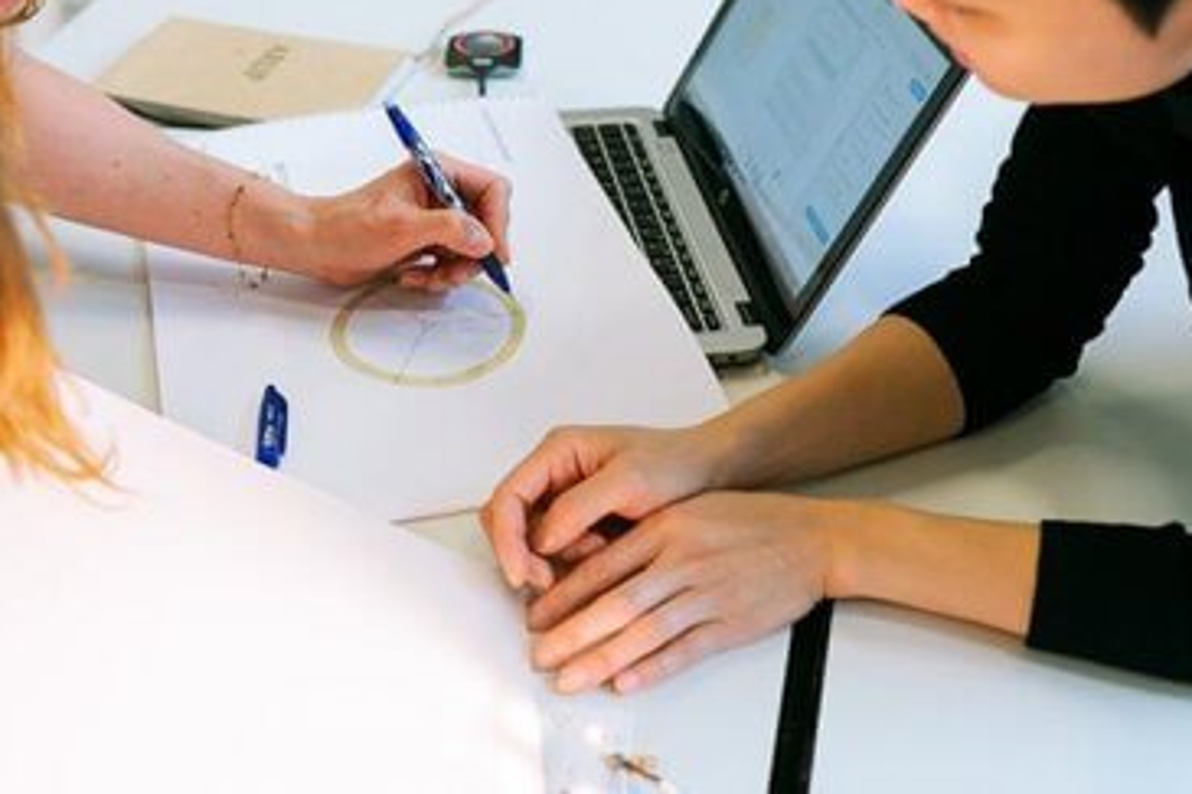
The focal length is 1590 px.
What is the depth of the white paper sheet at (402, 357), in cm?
103.8
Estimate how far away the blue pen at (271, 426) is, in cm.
96.3
